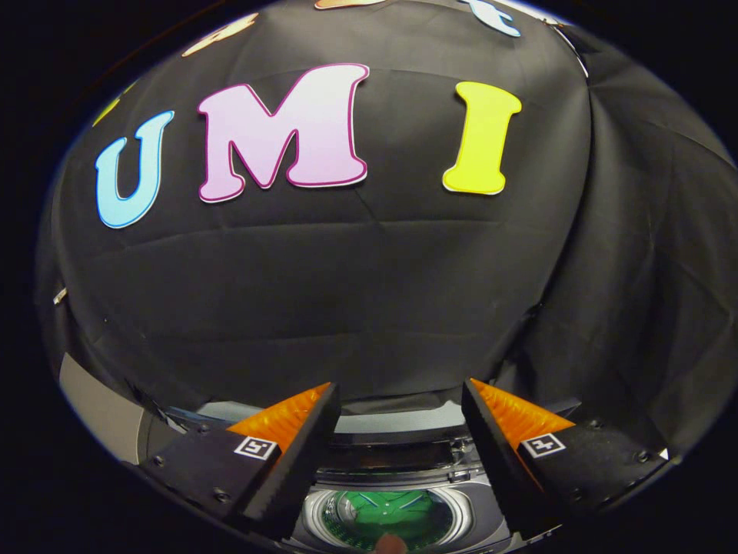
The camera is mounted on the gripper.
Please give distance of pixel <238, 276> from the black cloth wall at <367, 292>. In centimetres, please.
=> The distance separating pixel <238, 276> and the black cloth wall at <367, 292> is roughly 33.4 cm.
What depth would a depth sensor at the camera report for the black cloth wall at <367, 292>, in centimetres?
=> The camera is separated from the black cloth wall at <367, 292> by 63.3 cm.
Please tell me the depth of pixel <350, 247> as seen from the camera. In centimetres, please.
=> The camera depth at pixel <350, 247> is 56.8 cm.
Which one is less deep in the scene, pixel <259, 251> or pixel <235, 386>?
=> The nearer to the camera, of pixel <259, 251> and pixel <235, 386>, is pixel <259, 251>.
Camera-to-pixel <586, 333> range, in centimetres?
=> From the lens, pixel <586, 333> is about 50.7 cm away.
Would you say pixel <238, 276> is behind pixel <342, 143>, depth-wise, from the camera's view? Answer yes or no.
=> Yes.
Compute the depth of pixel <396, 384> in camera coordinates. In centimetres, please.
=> The estimated depth of pixel <396, 384> from the camera is 79.9 cm.
